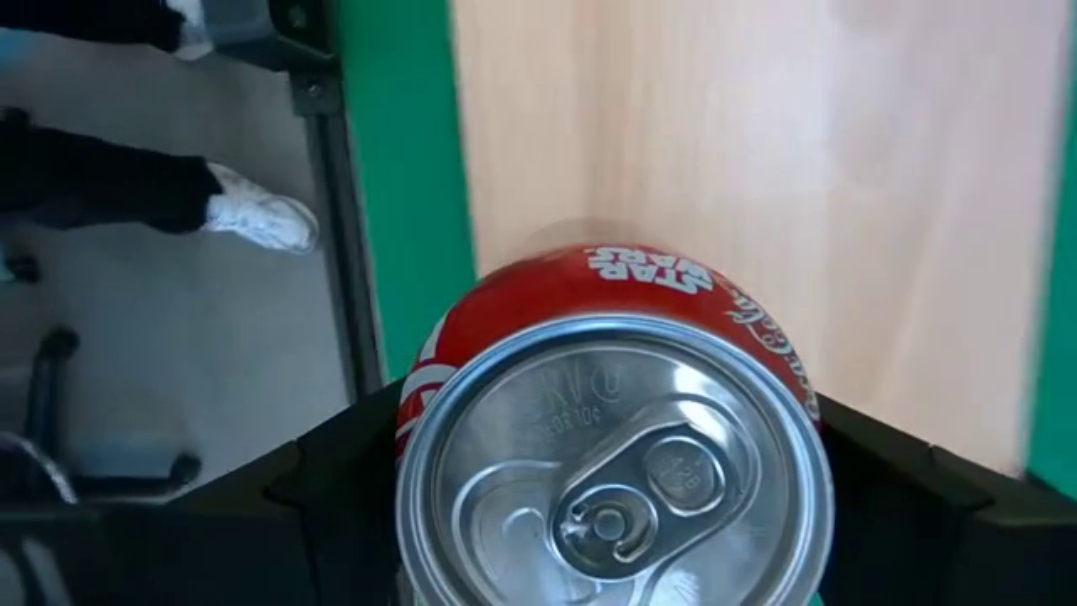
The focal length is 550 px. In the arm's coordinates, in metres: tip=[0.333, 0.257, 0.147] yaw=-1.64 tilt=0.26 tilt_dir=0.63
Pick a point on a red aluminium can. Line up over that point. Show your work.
Red aluminium can: at (615, 441)
Spot straight below the gripper: (593, 399)
Error right in the image ≈ 0.005 m
Error up in the image ≈ 0.008 m, after correcting for the viewing angle (in raw pixels, the point is below the landing spot)
Image right, in the arm's axes = (cos(yaw), sin(yaw)) = (cos(-1.64), sin(-1.64)) = (-0.069, -0.998)
Image up, in the arm's axes = (-sin(yaw), cos(yaw)) = (0.998, -0.069)
Move = error right × image right + error up × image up = 0.005 × (-0.069, -0.998) + 0.008 × (0.998, -0.069) = (0.008, -0.006) m
Target = tip + move = (0.333, 0.257) + (0.008, -0.006) = (0.341, 0.251) m
Length of the move = √(0.008² + (-0.006)²) = 0.010 m
Lined up already (within 0.02 m)? 0.010 < 0.02, so yes
